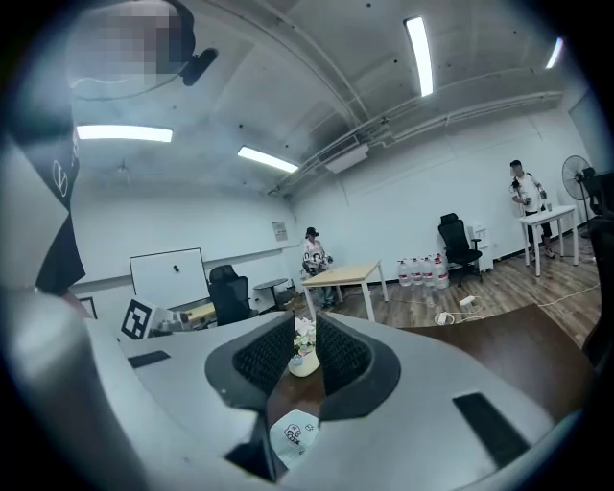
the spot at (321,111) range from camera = 208.3 centimetres
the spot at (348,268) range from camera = 232.4 centimetres
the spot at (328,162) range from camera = 287.2 centimetres
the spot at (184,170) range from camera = 219.9 centimetres
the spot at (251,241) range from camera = 330.3 centimetres
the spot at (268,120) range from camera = 200.6 centimetres
